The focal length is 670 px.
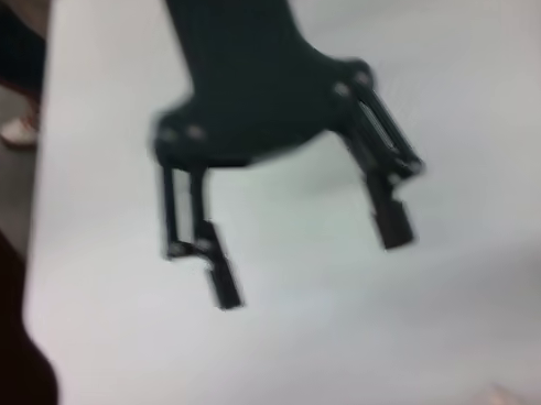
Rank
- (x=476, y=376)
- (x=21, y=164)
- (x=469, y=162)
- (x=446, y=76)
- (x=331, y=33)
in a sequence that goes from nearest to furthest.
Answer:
(x=476, y=376)
(x=469, y=162)
(x=446, y=76)
(x=331, y=33)
(x=21, y=164)

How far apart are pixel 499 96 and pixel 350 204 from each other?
0.407 ft

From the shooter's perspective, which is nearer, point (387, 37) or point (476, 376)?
point (476, 376)

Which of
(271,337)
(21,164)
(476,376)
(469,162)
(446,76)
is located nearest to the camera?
(476,376)

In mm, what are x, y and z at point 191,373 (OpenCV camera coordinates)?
(-41, 89, 349)

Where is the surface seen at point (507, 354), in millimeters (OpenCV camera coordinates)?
(113, 73, 317)

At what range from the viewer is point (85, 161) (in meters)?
0.477

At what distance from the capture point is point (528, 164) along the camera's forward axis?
1.269 feet

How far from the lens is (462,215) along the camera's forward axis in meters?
0.374

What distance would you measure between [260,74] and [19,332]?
754mm

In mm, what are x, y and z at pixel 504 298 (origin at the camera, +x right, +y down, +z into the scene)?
(118, 49, 336)

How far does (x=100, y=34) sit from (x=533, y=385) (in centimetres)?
44.6

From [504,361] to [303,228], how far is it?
13.4cm

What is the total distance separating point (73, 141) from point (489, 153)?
292mm

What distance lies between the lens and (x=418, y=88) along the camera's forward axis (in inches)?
17.66

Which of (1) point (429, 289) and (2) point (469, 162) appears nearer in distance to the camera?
(1) point (429, 289)

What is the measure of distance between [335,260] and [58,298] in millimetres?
166

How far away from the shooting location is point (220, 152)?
9.02 inches

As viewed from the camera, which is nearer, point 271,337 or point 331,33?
point 271,337

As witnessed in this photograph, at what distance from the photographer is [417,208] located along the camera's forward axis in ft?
1.262

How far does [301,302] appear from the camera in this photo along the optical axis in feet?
1.187

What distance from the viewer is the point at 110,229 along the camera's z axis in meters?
0.428

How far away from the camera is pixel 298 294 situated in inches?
14.38
